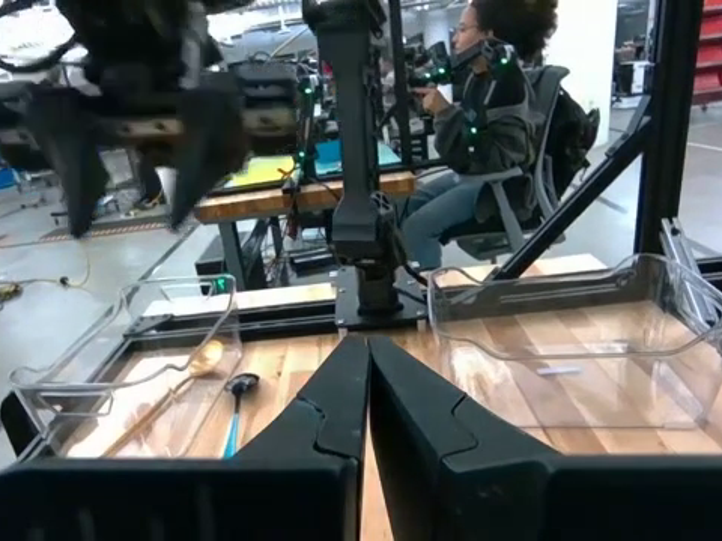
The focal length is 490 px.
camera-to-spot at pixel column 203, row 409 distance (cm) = 54
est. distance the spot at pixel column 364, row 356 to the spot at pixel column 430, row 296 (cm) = 57
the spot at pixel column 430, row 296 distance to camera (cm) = 66
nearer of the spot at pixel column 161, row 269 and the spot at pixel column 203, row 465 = spot at pixel column 203, row 465
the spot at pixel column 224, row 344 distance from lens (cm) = 65
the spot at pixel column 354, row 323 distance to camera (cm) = 66
